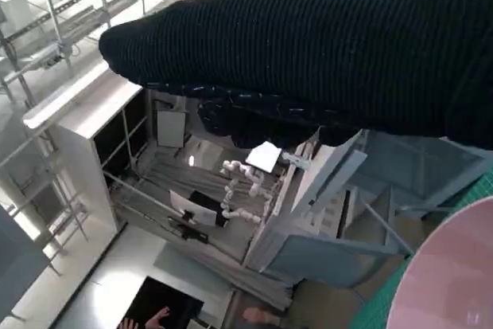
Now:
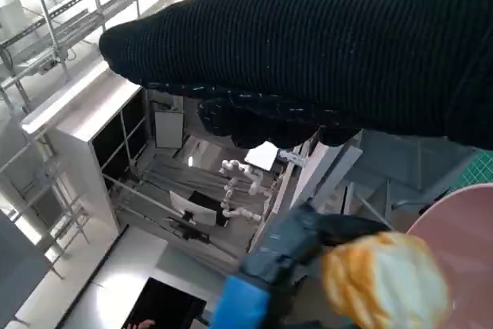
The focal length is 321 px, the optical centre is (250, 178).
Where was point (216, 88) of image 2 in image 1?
on the gripper
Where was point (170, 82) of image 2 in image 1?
on the gripper
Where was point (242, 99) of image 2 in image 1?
on the gripper
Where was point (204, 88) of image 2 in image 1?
on the gripper
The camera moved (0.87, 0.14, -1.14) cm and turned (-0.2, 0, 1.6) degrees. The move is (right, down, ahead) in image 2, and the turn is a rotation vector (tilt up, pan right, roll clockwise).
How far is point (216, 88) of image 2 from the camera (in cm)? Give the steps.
Same point in image 1: it moves with the camera, so can't triangulate
Estimated depth ≈ 11.9 cm
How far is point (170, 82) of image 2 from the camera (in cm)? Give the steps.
Same point in image 1: it moves with the camera, so can't triangulate
Estimated depth ≈ 12.3 cm
